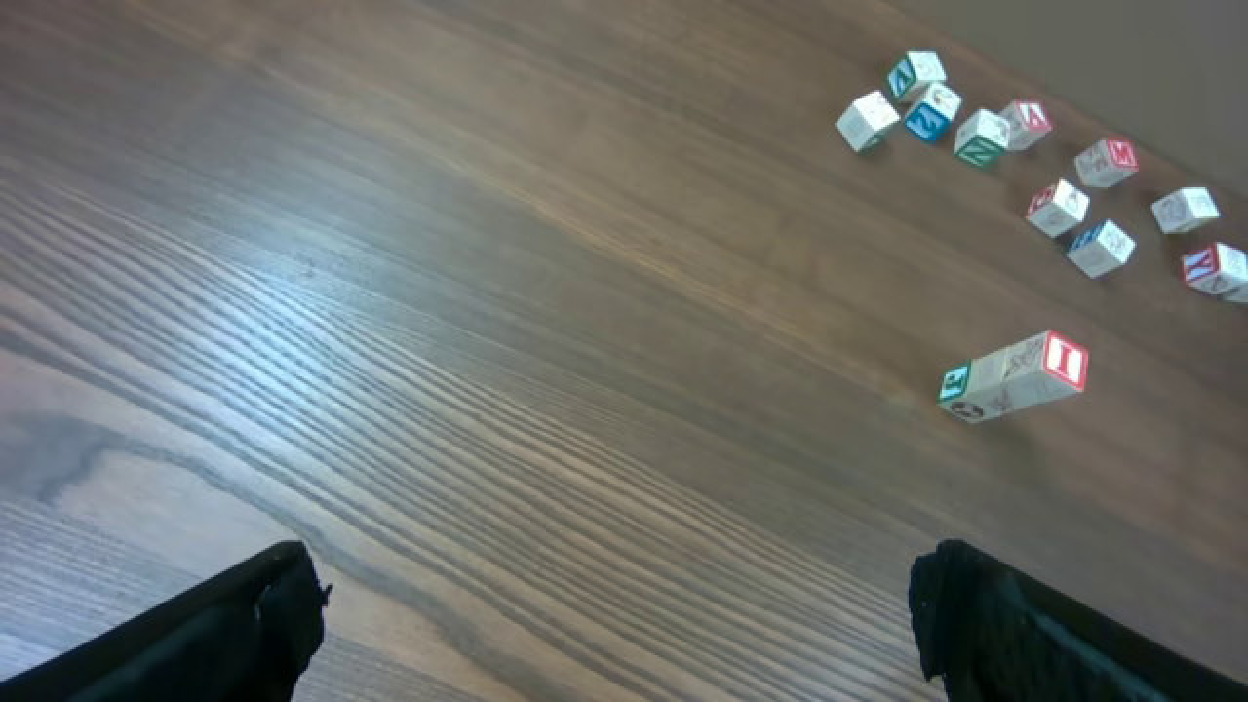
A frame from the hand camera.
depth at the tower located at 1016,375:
38 centimetres
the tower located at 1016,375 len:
9 centimetres
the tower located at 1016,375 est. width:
4 centimetres
